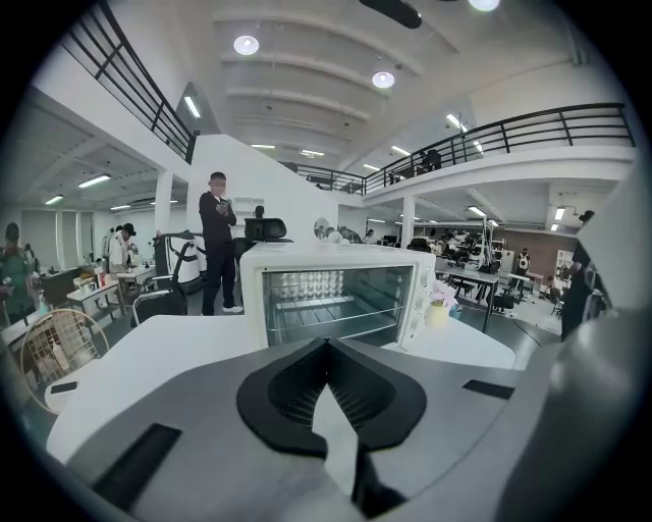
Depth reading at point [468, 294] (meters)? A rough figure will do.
3.3 metres
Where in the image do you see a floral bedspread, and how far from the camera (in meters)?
I can't find the floral bedspread in this picture.
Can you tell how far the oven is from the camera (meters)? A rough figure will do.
0.6 metres
